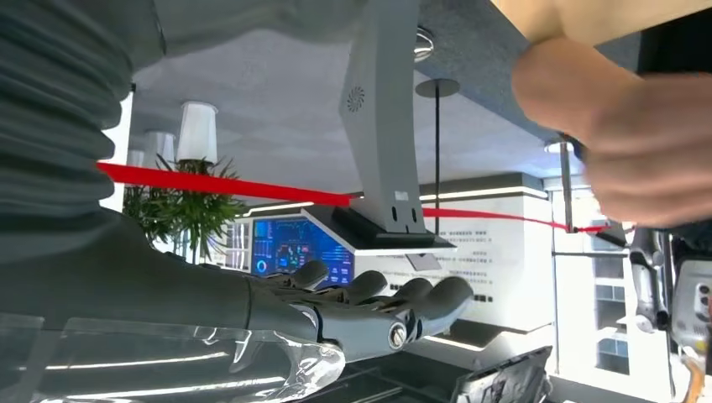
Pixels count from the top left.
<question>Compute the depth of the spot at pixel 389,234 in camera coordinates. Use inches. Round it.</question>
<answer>Depth: 47 in.</answer>
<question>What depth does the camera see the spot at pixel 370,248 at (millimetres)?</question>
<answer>Roughly 1103 mm.</answer>
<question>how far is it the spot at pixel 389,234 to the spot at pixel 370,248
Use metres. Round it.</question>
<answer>roughly 0.11 m</answer>
